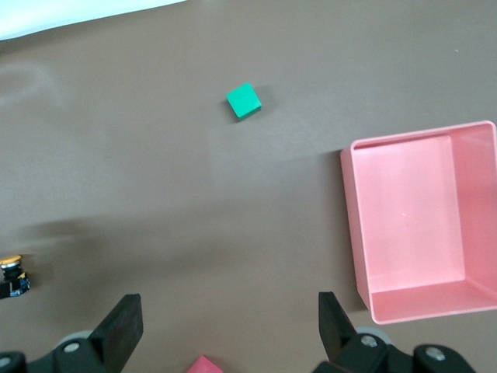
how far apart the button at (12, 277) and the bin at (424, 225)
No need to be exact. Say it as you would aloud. eighty-four centimetres
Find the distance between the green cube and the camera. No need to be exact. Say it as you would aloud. fifty-five centimetres
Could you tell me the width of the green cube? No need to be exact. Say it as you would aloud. five centimetres
